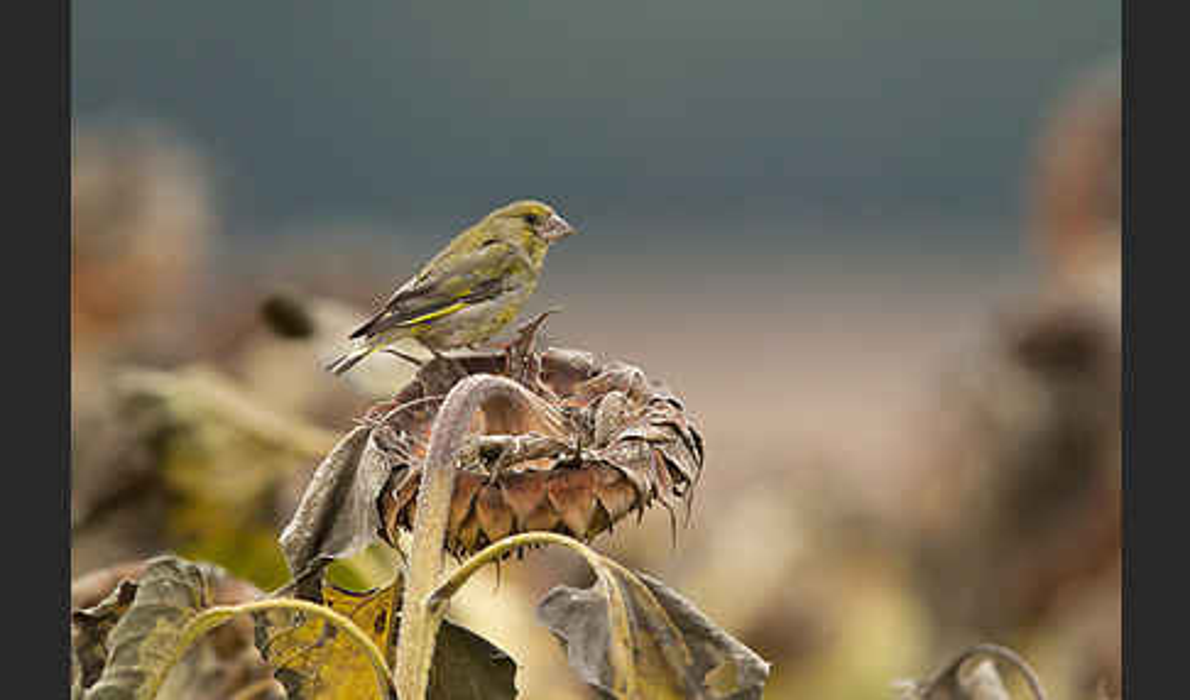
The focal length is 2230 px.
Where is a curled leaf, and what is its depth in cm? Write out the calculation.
Pixel: (336, 510)
Opposite edges: (299, 595), (370, 431)
Size in pixels = sqrt((370 - 299)^2 + (595 - 431)^2) = 179 px
Actual size ≈ 9.4 cm
Distance = focal length * actual size / size in pixels = 2230 * 9.4 / 179 = 117.1 cm
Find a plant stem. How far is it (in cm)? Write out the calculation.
Pixel: (500, 551)
Opposite edges: (427, 600), (583, 544)
Size in pixels = sqrt((583 - 427)^2 + (600 - 544)^2) = 166 px
Actual size ≈ 8.3 cm
Distance = focal length * actual size / size in pixels = 2230 * 8.3 / 166 = 111.5 cm
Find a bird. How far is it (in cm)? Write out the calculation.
Pixel: (466, 285)
Opposite edges: (334, 373), (564, 219)
Size in pixels = sqrt((564 - 334)^2 + (373 - 219)^2) = 277 px
Actual size ≈ 16.7 cm
Distance = focal length * actual size / size in pixels = 2230 * 16.7 / 277 = 134.4 cm
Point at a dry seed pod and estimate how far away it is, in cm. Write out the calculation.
Pixel: (542, 446)
Opposite edges: (370, 449), (701, 441)
Size in pixels = sqrt((701 - 370)^2 + (449 - 441)^2) = 331 px
Actual size ≈ 17.8 cm
Distance = focal length * actual size / size in pixels = 2230 * 17.8 / 331 = 119.9 cm
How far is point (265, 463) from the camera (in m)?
1.769
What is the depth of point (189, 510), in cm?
173.1
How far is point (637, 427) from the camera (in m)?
1.219
